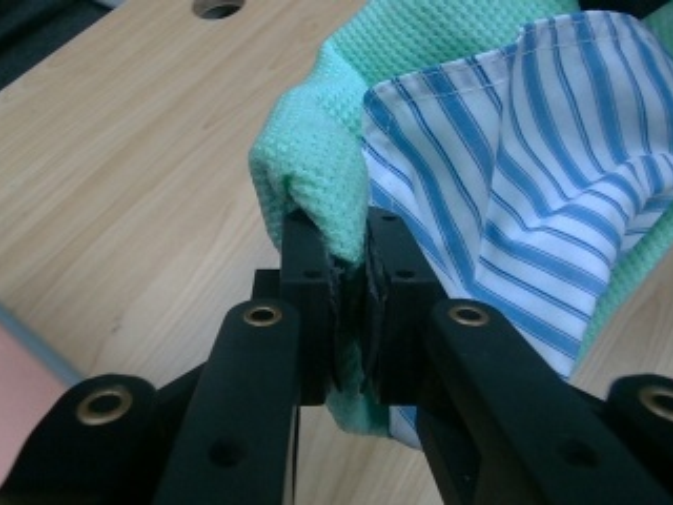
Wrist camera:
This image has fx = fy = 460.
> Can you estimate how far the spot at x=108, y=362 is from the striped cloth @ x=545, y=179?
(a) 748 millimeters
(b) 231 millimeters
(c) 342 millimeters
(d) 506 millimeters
b
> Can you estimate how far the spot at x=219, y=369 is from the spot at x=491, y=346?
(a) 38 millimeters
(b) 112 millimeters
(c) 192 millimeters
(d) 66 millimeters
a
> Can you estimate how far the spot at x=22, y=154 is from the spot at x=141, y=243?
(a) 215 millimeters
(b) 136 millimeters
b
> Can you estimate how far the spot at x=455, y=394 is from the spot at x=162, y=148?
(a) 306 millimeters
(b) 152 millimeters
a
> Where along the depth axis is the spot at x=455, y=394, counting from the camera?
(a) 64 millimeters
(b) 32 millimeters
a
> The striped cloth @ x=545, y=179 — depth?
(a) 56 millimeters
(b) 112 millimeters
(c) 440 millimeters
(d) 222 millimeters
b
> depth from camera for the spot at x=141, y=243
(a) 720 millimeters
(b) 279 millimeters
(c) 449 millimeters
b
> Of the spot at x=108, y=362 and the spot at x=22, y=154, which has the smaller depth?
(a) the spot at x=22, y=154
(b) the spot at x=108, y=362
b
